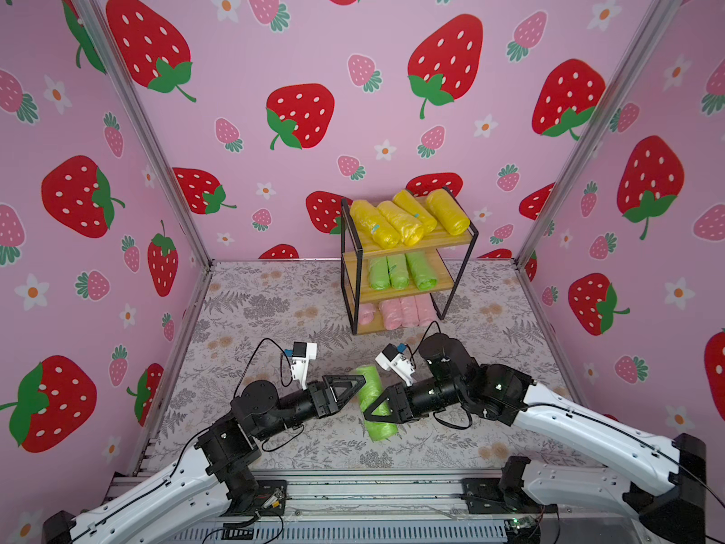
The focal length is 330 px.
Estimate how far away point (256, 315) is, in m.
1.084
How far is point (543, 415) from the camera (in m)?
0.471
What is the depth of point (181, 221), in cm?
108.6
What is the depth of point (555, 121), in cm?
89.2
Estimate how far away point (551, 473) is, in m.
0.596
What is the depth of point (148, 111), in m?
0.854
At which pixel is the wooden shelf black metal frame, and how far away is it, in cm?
(403, 288), 91.4 cm
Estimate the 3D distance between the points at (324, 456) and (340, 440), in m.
0.054
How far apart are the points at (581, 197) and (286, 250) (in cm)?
95.6
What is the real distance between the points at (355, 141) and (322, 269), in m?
0.457
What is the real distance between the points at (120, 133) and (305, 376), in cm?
74.9
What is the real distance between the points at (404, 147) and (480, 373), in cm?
67.8
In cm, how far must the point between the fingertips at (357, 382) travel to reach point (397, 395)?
8.6
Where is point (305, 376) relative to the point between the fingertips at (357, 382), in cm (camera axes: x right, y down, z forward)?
-9.7, -2.1, -3.7
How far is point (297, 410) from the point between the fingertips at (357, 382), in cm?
13.0
